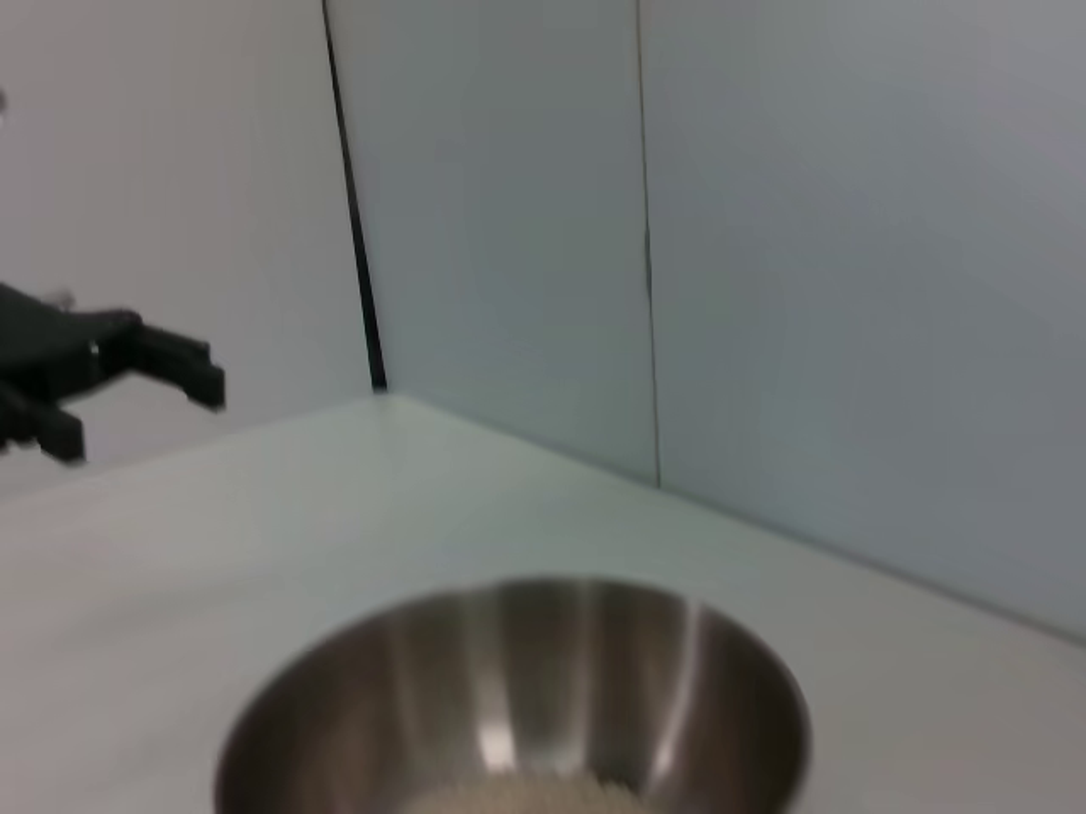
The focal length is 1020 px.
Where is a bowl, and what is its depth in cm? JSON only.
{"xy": [632, 685], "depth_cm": 47.7}
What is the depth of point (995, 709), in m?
0.518
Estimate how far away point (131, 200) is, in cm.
89.8
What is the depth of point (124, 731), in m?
0.552
